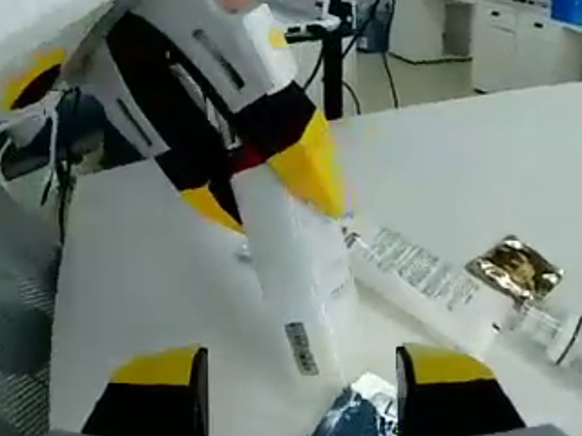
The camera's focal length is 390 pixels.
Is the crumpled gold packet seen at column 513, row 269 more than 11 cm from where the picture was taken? Yep.
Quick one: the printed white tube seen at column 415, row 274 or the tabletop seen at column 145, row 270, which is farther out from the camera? tabletop
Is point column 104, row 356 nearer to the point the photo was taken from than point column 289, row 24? Yep.
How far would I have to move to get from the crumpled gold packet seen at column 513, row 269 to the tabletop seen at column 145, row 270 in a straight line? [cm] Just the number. 28
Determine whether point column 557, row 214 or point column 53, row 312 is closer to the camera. point column 53, row 312
